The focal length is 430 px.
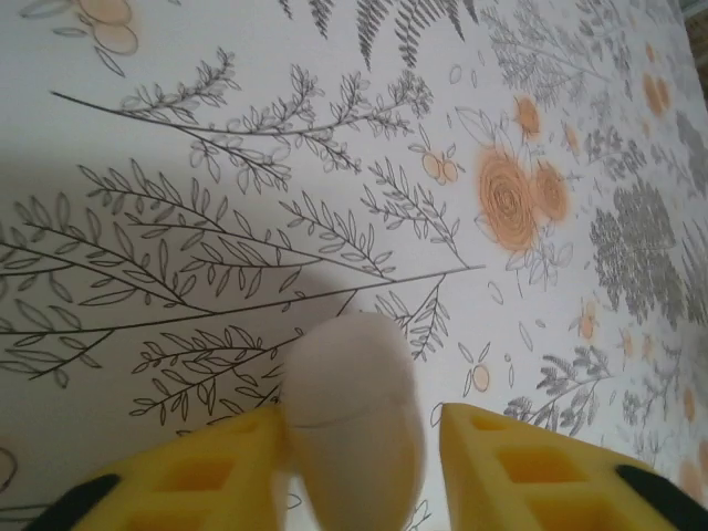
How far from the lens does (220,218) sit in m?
0.10

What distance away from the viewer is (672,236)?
32.4 cm

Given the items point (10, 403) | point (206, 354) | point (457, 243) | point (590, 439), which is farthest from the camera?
point (590, 439)

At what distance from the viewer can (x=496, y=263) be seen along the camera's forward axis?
0.558ft

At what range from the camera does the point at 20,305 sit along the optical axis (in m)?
0.07

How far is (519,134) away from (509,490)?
0.596ft

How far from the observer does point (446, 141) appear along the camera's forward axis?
16.5cm

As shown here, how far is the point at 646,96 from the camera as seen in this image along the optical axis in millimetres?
353

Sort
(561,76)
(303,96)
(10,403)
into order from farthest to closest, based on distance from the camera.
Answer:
(561,76) → (303,96) → (10,403)

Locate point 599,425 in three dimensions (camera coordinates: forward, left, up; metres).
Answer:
(0.198, -0.112, -0.074)

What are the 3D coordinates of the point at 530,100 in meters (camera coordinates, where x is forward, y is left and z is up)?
(0.216, -0.087, 0.084)

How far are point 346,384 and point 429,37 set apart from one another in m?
0.15

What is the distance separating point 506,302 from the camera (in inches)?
6.67

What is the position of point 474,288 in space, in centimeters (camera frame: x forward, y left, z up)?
(15.8, -4.3, -0.8)

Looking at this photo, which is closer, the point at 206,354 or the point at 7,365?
the point at 7,365

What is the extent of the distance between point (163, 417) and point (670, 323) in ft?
1.05

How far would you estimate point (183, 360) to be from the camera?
0.297ft

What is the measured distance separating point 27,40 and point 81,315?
2.17 inches

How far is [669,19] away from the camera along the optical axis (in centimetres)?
46.2

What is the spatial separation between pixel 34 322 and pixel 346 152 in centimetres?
8.9

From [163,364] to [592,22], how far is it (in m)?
0.35

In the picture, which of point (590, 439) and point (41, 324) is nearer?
point (41, 324)

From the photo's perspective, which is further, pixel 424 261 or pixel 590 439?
pixel 590 439
